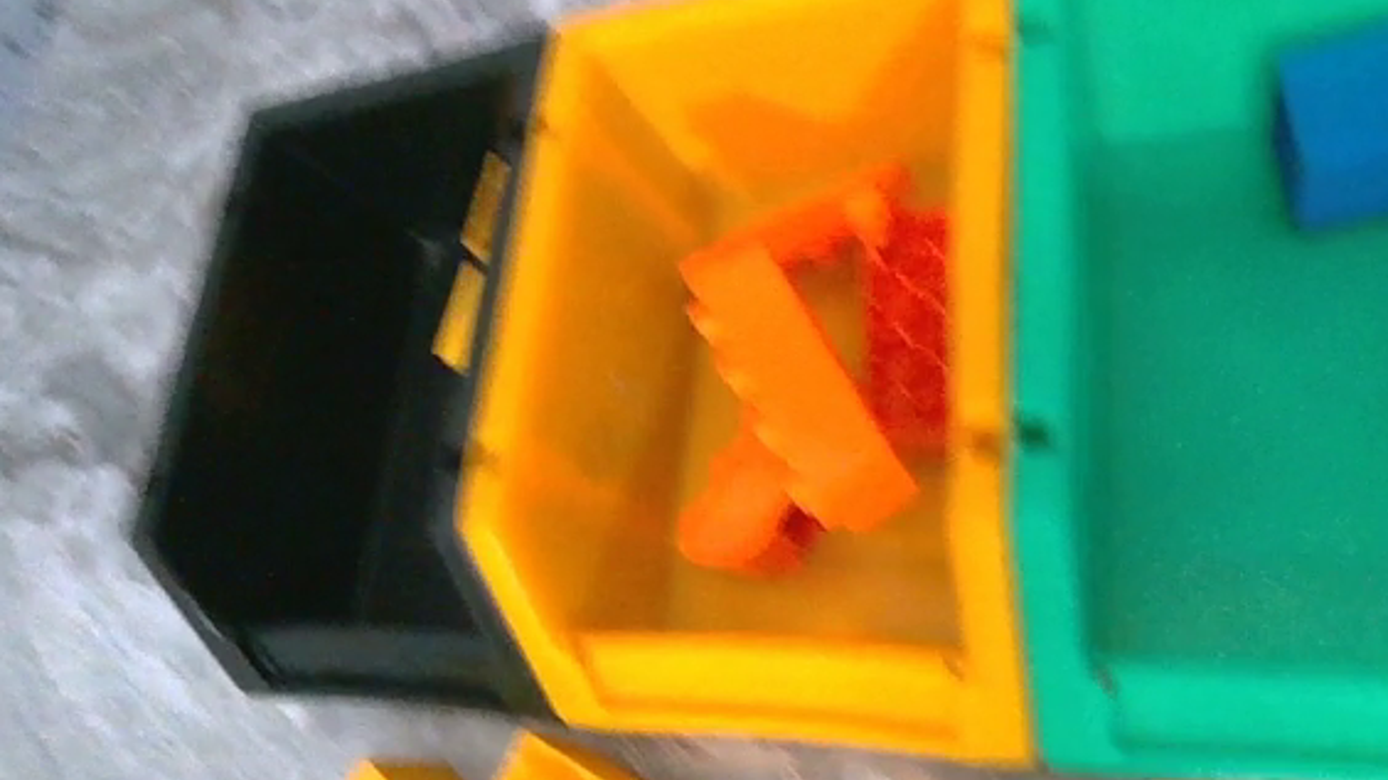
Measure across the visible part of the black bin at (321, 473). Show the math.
Actual size ≈ 18.0 cm
Edges: (335, 90), (344, 693)
Size in the image = √((344 - 335)² + (693 - 90)²) = 603 px
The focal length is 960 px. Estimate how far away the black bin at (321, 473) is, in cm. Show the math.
Distance from the camera = focal length · actual size / size in the image = 960 · 18.0 / 603 = 28.7 cm
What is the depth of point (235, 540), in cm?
28.5
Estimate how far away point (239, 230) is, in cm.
29.0
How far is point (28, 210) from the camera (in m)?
0.50
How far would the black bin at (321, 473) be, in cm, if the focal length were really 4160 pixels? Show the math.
Distance from the camera = focal length · actual size / size in the image = 4160 · 18.0 / 603 = 124.2 cm
